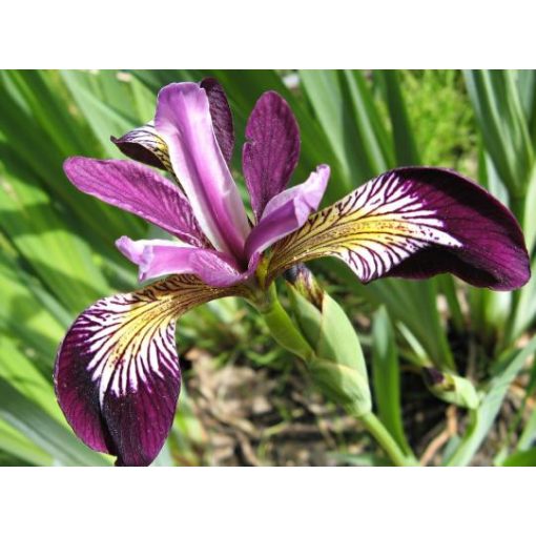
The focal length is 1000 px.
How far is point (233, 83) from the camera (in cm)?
24.7
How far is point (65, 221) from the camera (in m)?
0.294
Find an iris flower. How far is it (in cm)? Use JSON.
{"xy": [244, 247], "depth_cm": 19.5}
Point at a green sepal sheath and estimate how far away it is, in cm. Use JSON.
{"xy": [333, 352], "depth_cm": 20.1}
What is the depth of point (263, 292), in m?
0.195
